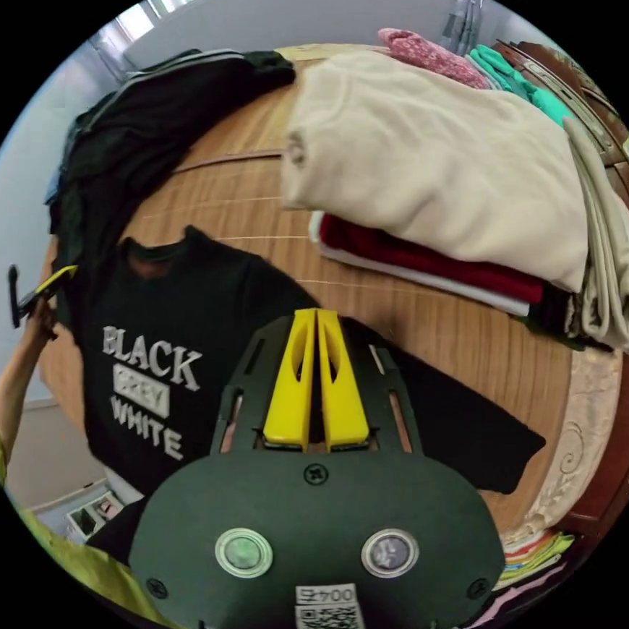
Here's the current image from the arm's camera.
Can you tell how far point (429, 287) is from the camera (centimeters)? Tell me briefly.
Along the camera's viewing axis, point (429, 287) is 20.6 cm out.
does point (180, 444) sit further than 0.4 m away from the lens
No.
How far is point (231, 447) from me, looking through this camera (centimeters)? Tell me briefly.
From the viewpoint of this photo, point (231, 447) is 5.4 cm away.
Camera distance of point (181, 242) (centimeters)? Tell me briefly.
The camera sees point (181, 242) at a depth of 24.0 cm.
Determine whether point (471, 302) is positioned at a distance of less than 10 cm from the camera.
No.
